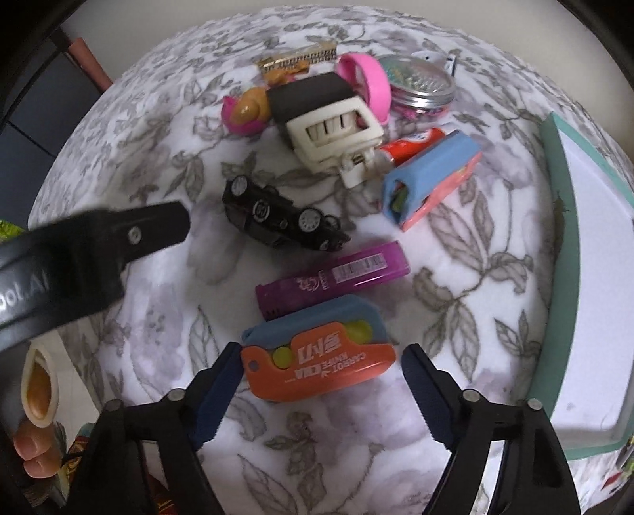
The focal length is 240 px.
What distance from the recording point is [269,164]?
0.152 meters

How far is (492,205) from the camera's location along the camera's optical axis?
129 millimetres

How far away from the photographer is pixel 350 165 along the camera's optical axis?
0.417 ft

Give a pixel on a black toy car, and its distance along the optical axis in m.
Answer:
[281,220], 0.110 m

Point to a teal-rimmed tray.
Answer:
(562, 253)

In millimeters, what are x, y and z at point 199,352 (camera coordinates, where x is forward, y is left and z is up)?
(130, 74, -44)

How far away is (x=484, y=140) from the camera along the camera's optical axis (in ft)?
0.460

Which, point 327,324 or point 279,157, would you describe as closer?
point 327,324

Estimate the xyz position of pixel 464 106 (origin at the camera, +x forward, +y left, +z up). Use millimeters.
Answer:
(149, -128, 154)

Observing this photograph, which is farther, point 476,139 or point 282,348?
point 476,139

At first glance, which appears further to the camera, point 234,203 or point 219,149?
point 219,149

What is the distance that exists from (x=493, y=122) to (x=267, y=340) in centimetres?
24.8

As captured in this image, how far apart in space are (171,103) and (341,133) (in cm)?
22.7

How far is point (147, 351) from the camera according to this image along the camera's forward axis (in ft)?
0.439

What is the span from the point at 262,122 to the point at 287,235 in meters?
0.102

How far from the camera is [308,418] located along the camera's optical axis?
11.7cm

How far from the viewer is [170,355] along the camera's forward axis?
13.2cm

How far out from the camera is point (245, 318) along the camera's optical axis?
132mm

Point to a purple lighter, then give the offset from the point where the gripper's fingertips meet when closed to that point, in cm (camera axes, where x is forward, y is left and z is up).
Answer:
(333, 275), offset (-0.9, -0.5, 3.8)

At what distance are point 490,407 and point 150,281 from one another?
204mm

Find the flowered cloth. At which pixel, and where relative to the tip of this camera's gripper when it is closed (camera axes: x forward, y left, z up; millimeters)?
(468, 253), offset (-4, -86, 52)
